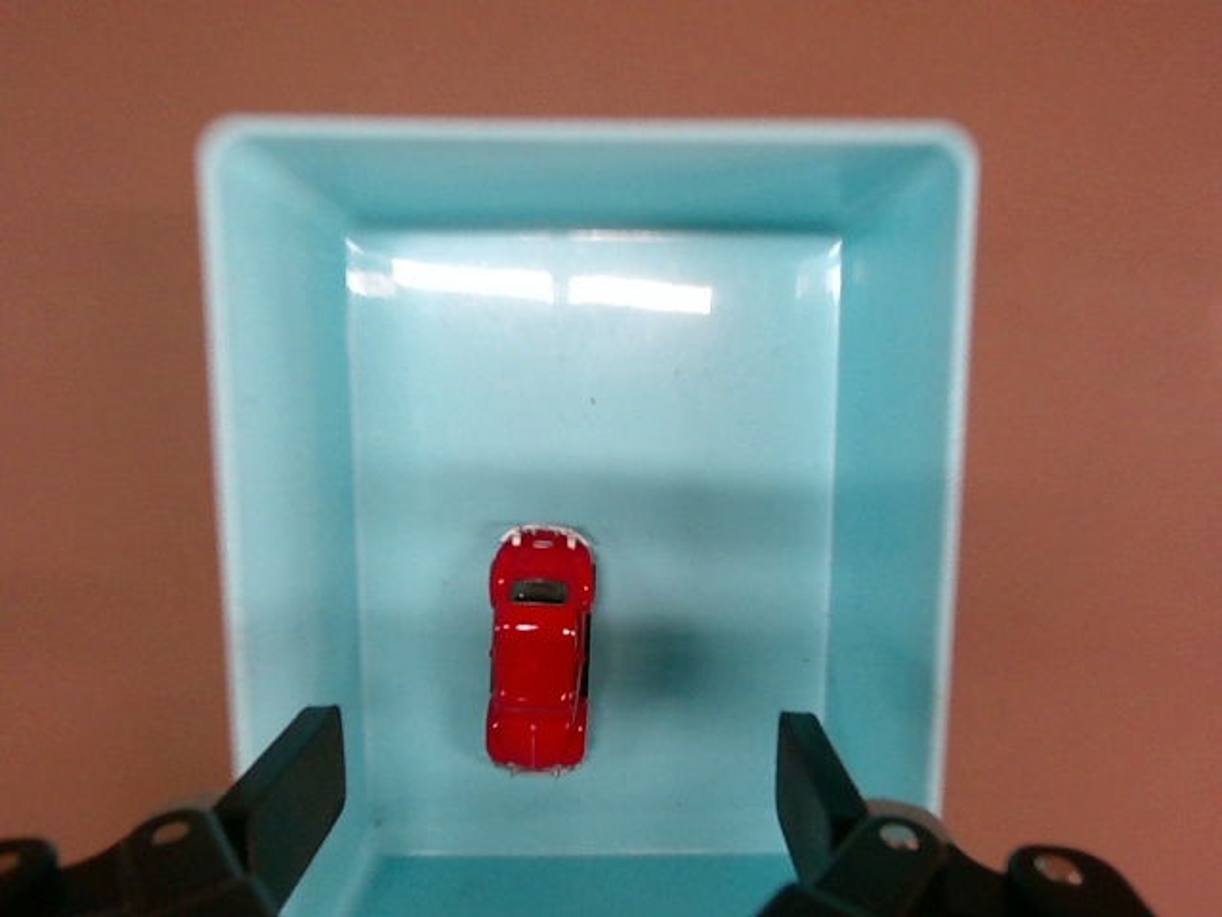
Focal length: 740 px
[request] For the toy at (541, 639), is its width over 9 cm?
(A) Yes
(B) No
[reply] (B)
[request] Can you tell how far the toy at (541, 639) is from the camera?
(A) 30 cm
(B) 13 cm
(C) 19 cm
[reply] (A)
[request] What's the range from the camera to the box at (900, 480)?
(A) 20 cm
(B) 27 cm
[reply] (B)
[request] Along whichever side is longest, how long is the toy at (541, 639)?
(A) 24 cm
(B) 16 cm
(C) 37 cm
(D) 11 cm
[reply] (D)
